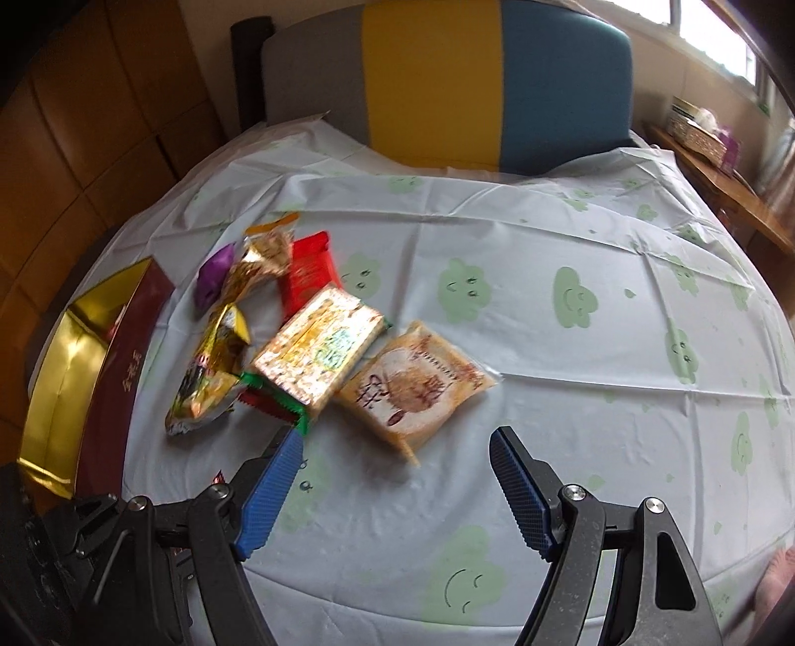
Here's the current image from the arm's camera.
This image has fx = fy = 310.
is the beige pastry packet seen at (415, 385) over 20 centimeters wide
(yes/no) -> no
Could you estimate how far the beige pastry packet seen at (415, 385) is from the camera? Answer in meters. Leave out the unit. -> 0.177
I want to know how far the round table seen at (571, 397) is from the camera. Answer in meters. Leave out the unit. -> 0.183
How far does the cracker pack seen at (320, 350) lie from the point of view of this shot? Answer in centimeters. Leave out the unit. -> 18.1
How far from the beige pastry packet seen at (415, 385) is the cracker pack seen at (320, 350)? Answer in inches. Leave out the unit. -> 2.4
